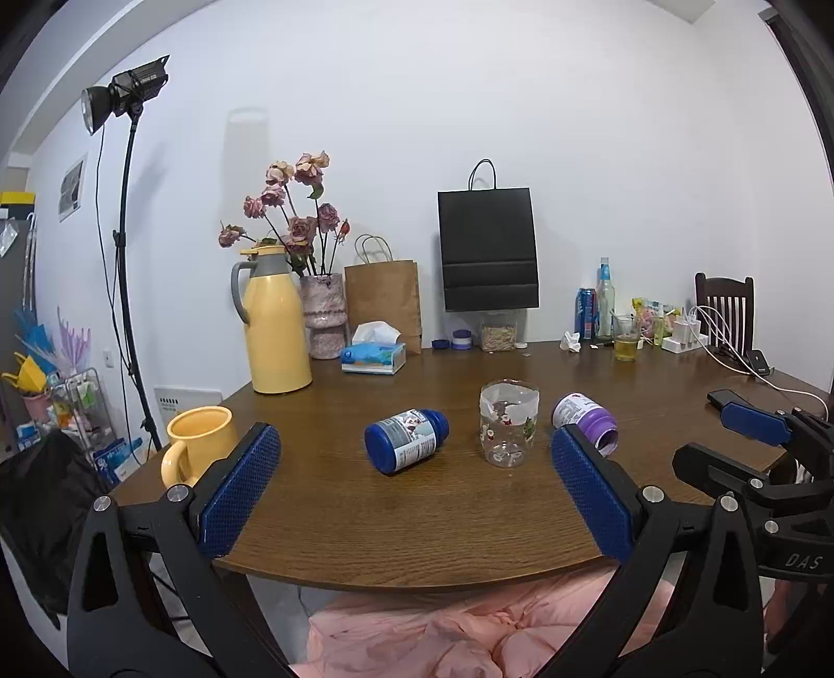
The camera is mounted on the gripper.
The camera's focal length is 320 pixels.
Q1. For this photo, is the tissue box at (371, 359) or the blue-capped jar at (409, 436) closer to the camera?
A1. blue-capped jar

